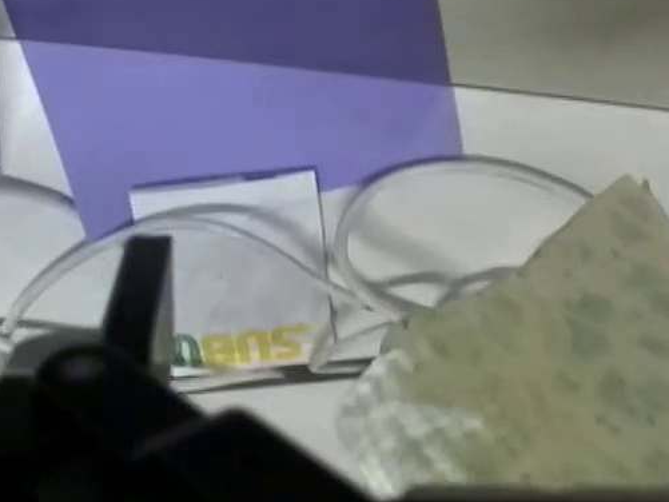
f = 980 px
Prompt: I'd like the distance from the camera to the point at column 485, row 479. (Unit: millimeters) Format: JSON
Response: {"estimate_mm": 314}

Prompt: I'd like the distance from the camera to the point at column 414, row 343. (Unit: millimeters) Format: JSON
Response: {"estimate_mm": 338}

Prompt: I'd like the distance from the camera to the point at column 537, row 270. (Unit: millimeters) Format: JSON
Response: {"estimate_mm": 392}

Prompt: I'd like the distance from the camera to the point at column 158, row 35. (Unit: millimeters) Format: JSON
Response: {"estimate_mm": 590}

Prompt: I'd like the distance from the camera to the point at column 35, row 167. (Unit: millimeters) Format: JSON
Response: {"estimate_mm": 635}

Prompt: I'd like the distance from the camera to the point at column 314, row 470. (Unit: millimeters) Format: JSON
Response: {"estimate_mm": 93}

